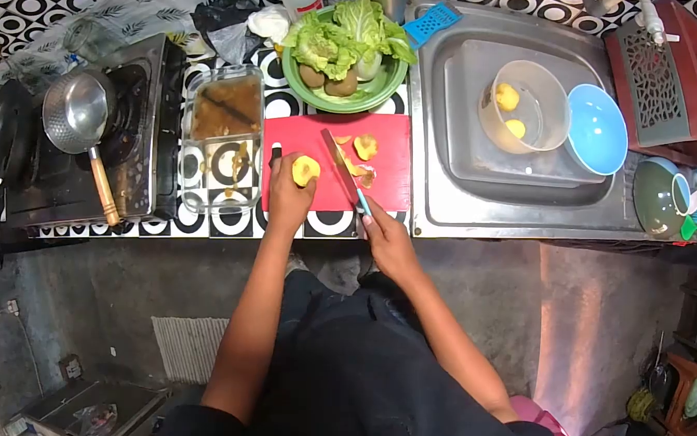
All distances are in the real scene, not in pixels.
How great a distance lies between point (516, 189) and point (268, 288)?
52.8cm

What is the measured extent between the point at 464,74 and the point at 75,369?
265.3 centimetres

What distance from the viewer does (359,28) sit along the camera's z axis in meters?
0.470

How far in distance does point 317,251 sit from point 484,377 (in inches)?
44.64

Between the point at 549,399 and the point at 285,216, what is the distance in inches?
76.18

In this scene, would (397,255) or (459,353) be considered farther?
(397,255)

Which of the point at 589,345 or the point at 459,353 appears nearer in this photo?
the point at 459,353

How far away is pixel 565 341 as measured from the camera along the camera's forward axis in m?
1.393

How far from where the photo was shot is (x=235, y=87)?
0.584 m

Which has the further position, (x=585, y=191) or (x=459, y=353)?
(x=585, y=191)

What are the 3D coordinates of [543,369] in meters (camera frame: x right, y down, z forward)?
(1.112, 0.826, 1.408)

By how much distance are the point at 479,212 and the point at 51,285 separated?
2.666 m

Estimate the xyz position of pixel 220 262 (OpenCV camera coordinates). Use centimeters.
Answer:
(-61.9, 20.9, 145.6)

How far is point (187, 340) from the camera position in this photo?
4.822ft

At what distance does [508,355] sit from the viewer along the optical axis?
1390 millimetres

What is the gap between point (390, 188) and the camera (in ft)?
1.919

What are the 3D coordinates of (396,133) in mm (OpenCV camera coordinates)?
(91, -159, 582)

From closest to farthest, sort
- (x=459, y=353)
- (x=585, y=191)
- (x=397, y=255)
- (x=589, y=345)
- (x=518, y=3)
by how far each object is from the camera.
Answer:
(x=459, y=353), (x=397, y=255), (x=518, y=3), (x=585, y=191), (x=589, y=345)

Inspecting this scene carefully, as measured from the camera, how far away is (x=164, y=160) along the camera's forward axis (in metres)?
0.597

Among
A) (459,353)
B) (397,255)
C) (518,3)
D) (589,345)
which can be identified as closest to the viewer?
(459,353)

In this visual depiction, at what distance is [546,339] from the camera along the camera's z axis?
4.592 ft

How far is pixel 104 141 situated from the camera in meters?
0.504

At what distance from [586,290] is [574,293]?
0.305ft
